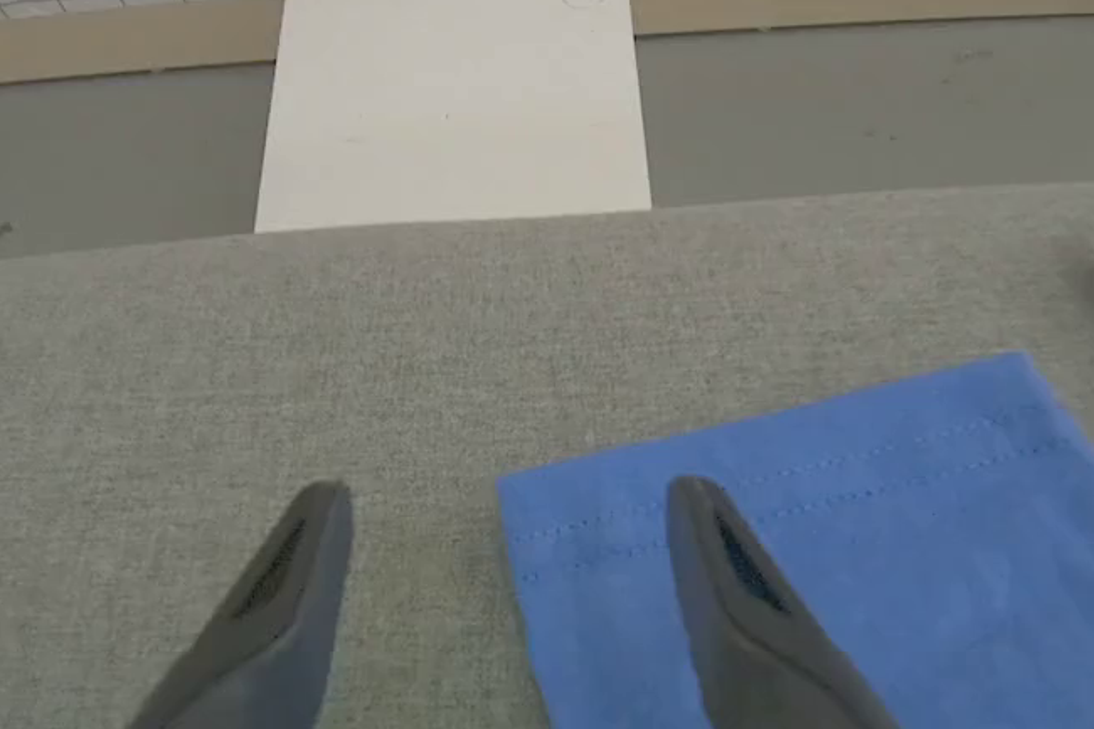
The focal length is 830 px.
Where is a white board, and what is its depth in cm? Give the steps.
Pixel: (455, 83)
Edges: (276, 63), (632, 40)
Span in pixels = sqrt((632 - 276)^2 + (63 - 40)^2) = 357 px
True span: about 22.3 cm
Distance from the camera = focal length * true span / span in pixels = 830 * 22.3 / 357 = 51.8 cm
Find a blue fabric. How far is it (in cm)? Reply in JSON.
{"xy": [926, 495], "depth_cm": 15.5}
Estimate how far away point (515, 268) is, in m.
0.200
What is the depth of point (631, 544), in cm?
15.6
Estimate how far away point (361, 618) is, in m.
0.158
